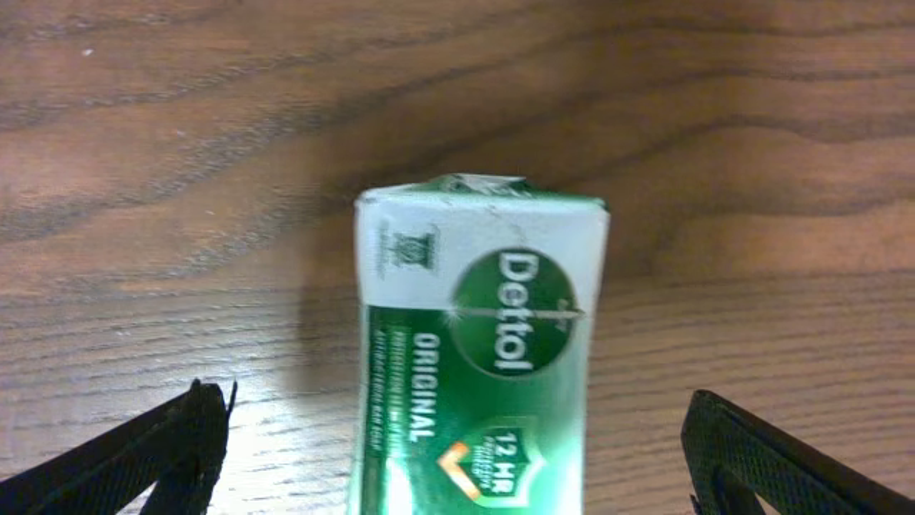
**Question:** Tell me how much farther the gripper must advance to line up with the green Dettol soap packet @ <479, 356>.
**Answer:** 0.3 in.

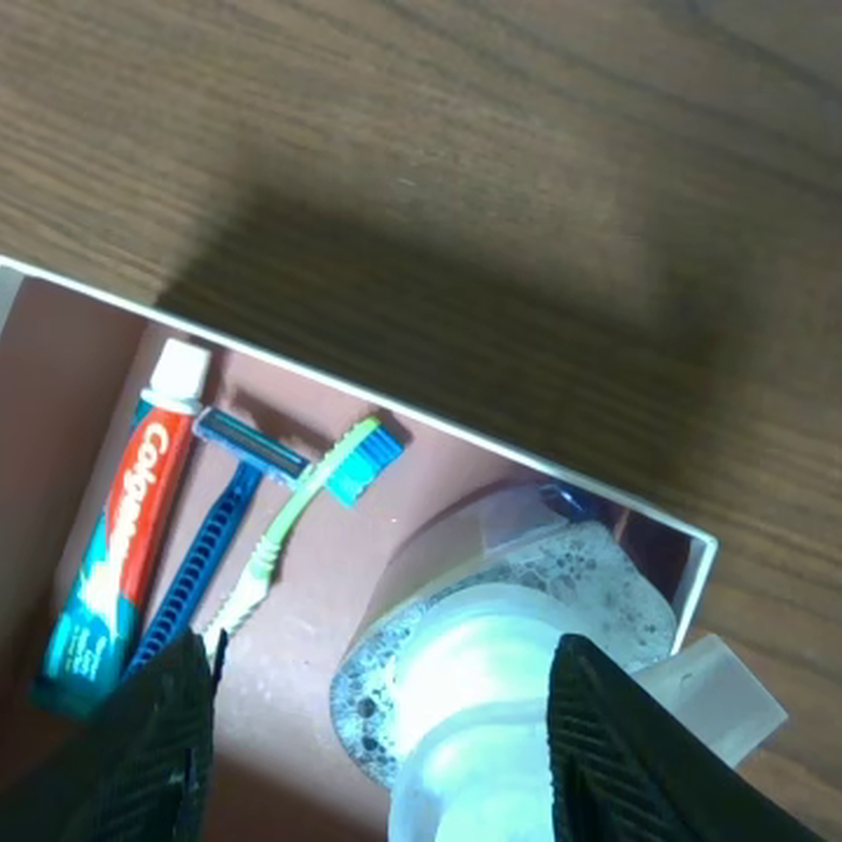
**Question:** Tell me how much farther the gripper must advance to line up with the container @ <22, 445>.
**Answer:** 5.2 in.

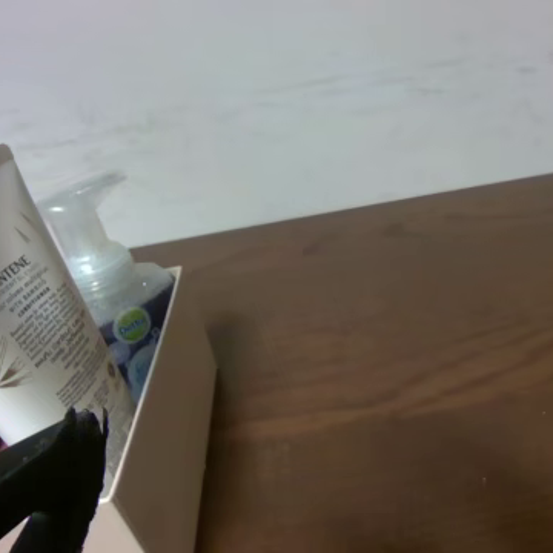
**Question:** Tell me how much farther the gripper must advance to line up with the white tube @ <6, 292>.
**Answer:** 3.7 in.

